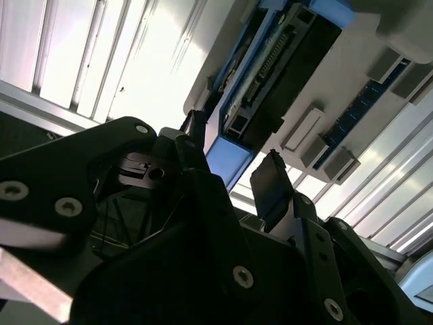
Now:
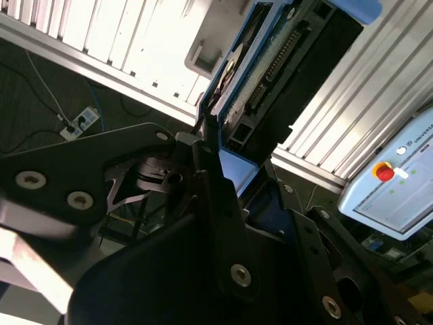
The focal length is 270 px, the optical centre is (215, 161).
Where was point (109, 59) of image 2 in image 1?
[74, 103]
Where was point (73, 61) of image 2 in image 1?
[20, 106]
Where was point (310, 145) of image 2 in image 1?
[361, 215]
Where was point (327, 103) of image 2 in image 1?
[391, 163]
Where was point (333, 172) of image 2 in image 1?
[387, 246]
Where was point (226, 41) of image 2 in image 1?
hidden
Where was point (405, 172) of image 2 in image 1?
out of view
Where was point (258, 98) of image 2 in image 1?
moved
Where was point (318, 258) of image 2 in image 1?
on the gripper
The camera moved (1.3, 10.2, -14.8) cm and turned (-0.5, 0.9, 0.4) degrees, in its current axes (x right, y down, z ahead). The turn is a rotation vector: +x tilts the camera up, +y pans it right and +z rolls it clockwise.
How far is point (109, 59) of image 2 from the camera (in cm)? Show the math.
Same point in image 1: (74, 103)
Lens distortion: small
Without the rotation = (74, 103) rotated by (0.5, -0.9, -0.4) degrees = (68, 101)
Parallax in y = 101 - 59 = 42 px
Pixels from centre = 101 - 161 = -60 px
Depth = (focal length * move down - pixels from centre * move ahead) / parallax = (270 * 10.2 - (-60) * (-14.8)) / 42 = (2754 - 888) / 42 = 1866 / 42 = 44.4 cm
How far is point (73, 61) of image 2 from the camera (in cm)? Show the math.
Same point in image 1: (20, 106)
Lens distortion: small
Without the rotation = (20, 106) rotated by (0.5, -0.9, -0.4) degrees = (13, 104)
Parallax in x = 13 - 73 = -60 px
Pixels from centre = 13 - 215 = -202 px
Depth = (focal length * move right - pixels from centre * move ahead) / parallax = (270 * 1.3 - (-202) * (-14.8)) / (-60) = (351 - 2989.6) / (-60) = -2638.6 / (-60) = 44.0 cm
